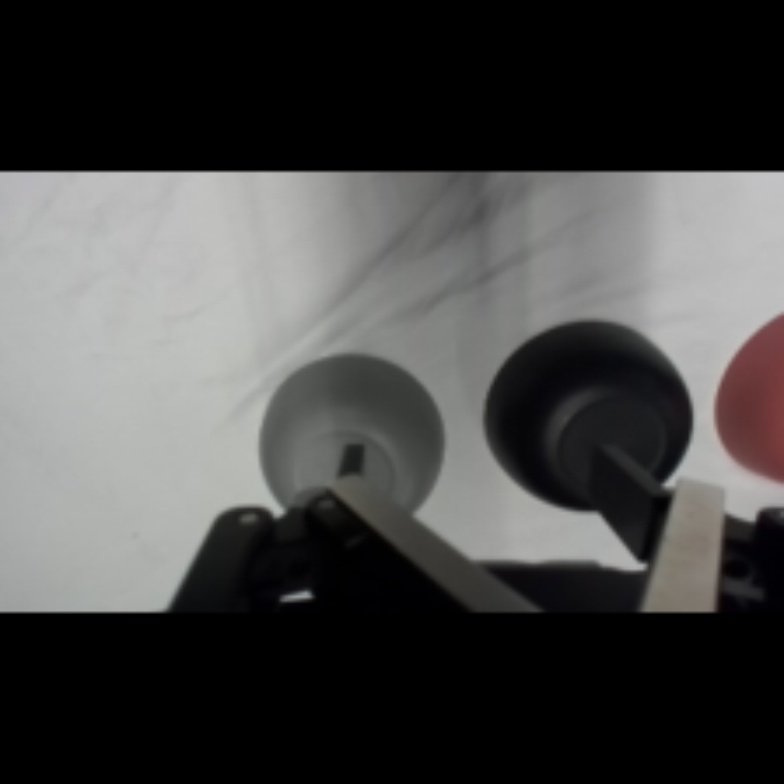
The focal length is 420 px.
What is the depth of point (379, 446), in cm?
34.6
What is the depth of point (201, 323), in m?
0.375
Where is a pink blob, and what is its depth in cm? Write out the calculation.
Pixel: (754, 390)
Edges: (749, 337), (749, 467)
Size in the image = 467 − 337 = 130 px
Physical size ≈ 12.1 cm
Distance = focal length × physical size ÷ size in the image = 420 × 12.1 ÷ 130 = 39.1 cm
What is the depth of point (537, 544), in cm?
43.9
